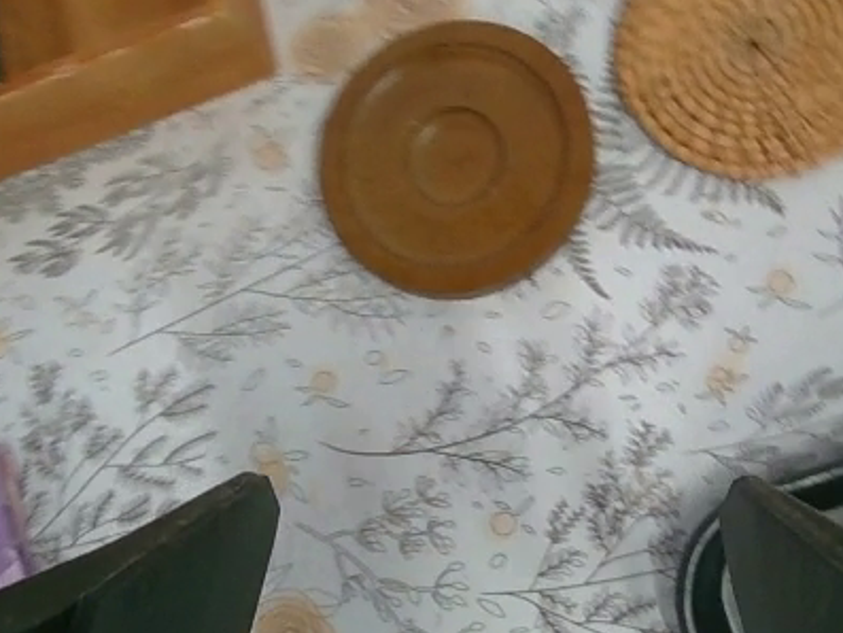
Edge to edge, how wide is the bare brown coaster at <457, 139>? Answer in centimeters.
10.6 cm
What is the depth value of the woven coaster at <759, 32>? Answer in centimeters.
30.7 cm
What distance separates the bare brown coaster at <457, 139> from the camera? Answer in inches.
12.6 in
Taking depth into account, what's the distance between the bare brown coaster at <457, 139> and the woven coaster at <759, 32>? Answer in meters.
0.120 m
